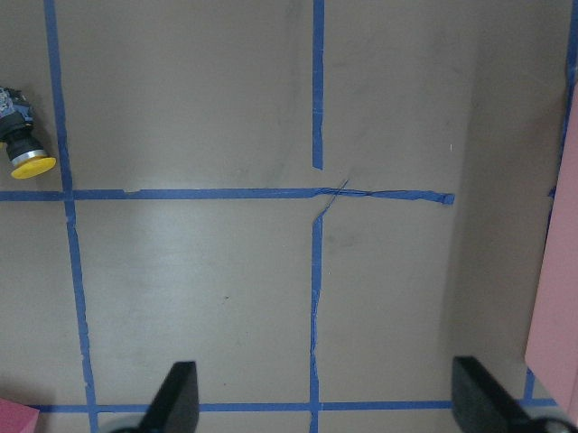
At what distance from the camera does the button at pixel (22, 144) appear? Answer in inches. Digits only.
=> 14.6
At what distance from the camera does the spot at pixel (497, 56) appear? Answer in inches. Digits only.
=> 15.2
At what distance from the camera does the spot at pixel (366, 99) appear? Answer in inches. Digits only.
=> 15.5
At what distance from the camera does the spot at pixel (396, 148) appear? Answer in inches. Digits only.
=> 15.9
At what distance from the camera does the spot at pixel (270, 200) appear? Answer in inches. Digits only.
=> 16.2
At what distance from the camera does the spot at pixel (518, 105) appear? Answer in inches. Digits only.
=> 15.6
